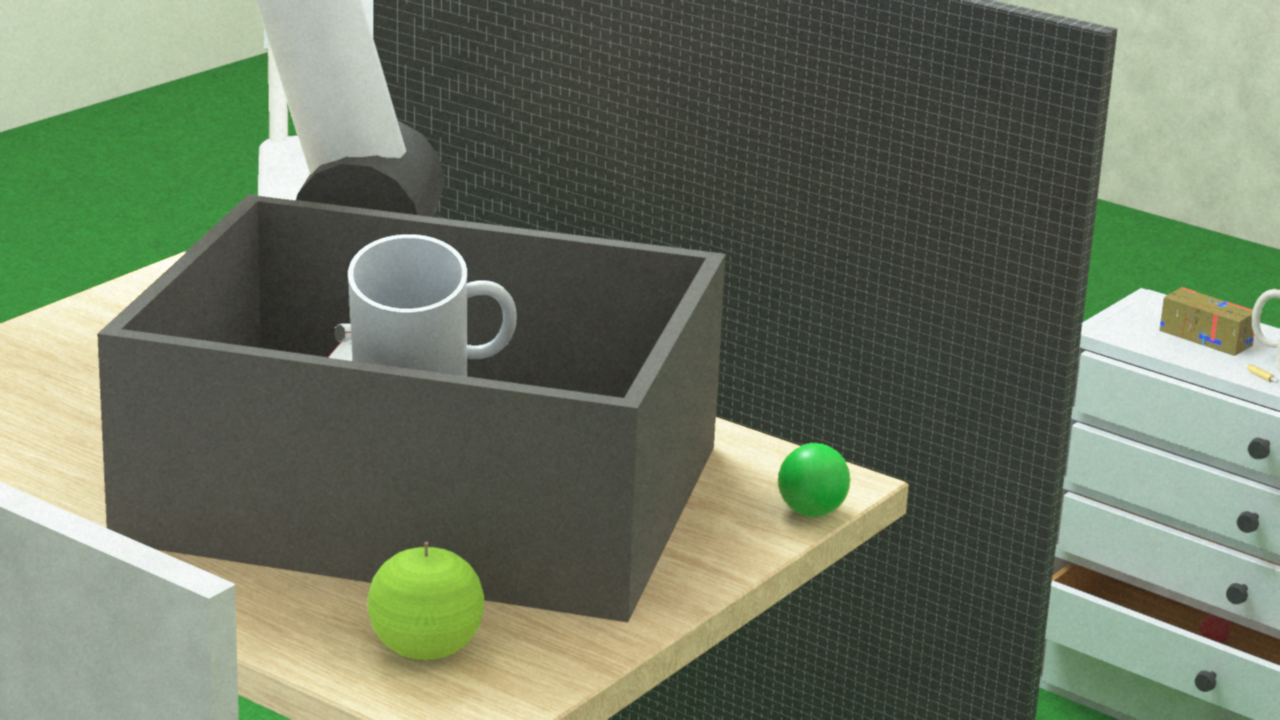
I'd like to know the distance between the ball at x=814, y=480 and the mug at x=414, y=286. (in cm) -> The Euclidean distance from the ball at x=814, y=480 to the mug at x=414, y=286 measures 34 cm.
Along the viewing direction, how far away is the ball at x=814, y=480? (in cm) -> The ball at x=814, y=480 sits 201 cm from the camera.
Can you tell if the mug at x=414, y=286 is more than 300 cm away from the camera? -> No
